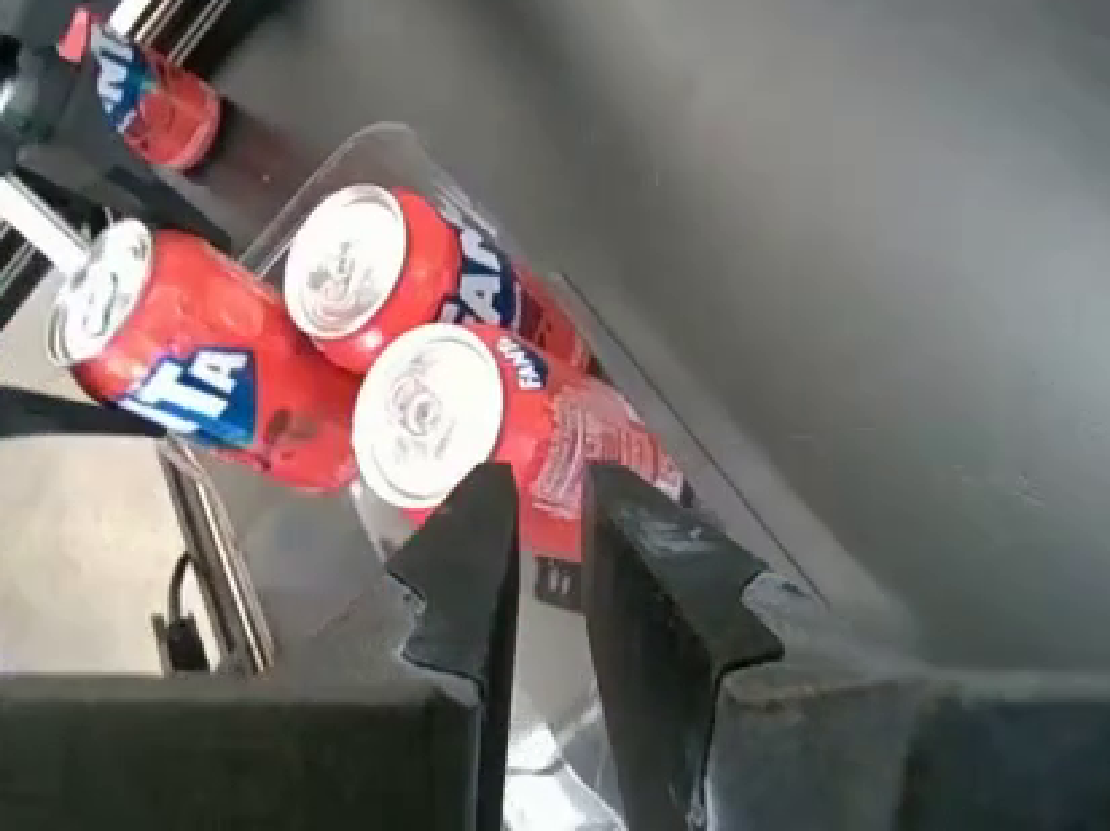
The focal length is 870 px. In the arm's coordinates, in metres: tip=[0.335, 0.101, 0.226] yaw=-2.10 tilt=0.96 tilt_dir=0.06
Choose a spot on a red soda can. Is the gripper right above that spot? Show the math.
Red soda can: at (173, 337)
Where the gripper would land: (941, 629)
Offset right in the image ~ -0.173 m
Offset up in the image ~ 0.088 m
Image right, in the arm's axes = (cos(yaw), sin(yaw)) = (cos(-2.10), sin(-2.10)) = (-0.505, -0.863)
Image up, in the arm's axes = (-sin(yaw), cos(yaw)) = (0.863, -0.505)
Move = offset right * image right + offset up * image up = -0.173 * (-0.505, -0.863) + 0.088 * (0.863, -0.505) = (0.163, 0.105) m
Goal = tip + move = (0.335, 0.101) + (0.163, 0.105) = (0.498, 0.206) m
Distance to move = sqrt(0.163**2 + 0.105**2) = 0.194 m
Lined up (within 0.02 m)? 0.194 >= 0.02, so no
